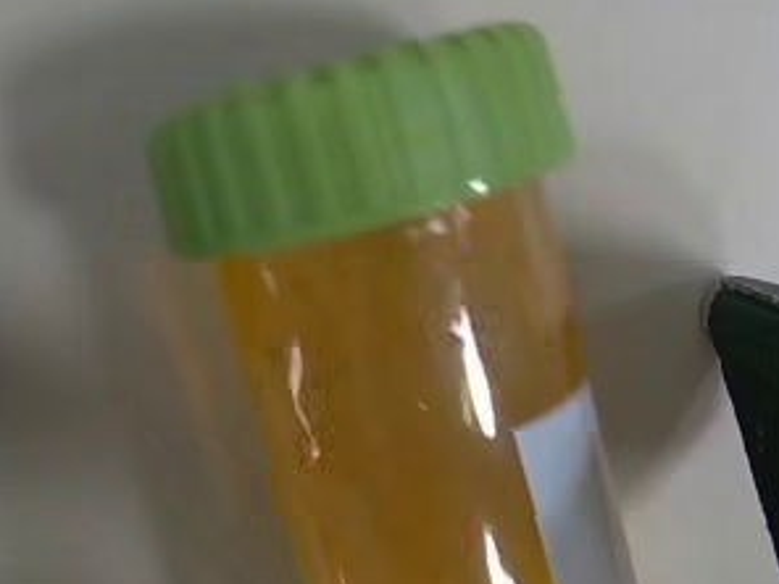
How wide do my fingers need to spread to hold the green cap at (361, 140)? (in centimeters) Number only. 1.3
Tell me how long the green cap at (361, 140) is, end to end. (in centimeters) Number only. 3.5
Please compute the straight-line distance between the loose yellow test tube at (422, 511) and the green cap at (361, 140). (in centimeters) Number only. 3.0
